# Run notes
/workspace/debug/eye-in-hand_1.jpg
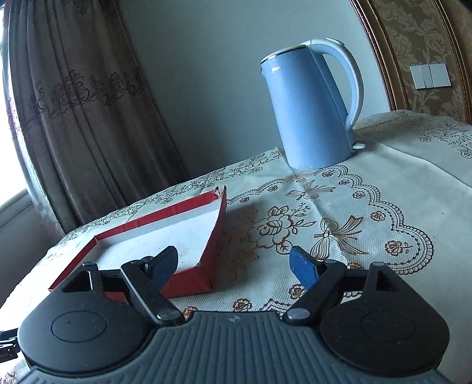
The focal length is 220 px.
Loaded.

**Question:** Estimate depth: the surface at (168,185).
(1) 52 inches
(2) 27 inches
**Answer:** (1)

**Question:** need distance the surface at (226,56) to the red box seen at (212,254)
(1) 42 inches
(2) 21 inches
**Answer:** (1)

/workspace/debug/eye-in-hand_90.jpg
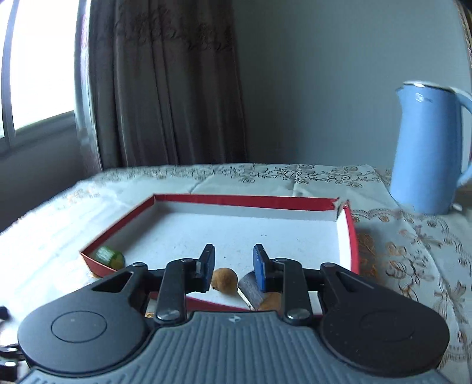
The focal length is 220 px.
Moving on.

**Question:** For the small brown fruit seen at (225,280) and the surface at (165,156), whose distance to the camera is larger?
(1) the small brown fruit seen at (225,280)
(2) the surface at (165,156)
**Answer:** (2)

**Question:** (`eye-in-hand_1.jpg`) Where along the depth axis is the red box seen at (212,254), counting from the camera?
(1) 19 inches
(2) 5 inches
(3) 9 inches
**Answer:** (3)

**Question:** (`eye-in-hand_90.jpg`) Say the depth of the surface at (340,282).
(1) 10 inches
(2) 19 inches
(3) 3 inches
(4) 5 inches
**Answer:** (3)

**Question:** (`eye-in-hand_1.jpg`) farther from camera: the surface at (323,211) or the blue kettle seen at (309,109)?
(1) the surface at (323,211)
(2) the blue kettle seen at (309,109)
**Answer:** (2)

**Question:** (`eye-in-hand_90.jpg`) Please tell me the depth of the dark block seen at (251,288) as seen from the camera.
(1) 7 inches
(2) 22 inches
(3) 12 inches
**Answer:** (1)

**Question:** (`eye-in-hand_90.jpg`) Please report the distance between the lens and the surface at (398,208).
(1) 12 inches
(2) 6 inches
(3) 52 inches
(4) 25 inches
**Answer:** (1)

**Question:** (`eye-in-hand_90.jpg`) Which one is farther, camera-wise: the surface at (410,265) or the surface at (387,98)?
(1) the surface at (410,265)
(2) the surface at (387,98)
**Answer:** (2)

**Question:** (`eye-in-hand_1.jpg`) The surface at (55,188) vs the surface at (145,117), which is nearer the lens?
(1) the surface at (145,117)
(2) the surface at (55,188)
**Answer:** (2)

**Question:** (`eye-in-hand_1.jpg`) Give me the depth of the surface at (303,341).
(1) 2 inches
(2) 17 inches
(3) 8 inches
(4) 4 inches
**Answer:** (1)

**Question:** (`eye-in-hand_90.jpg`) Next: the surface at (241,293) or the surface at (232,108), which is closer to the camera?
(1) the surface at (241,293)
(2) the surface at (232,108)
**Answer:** (1)

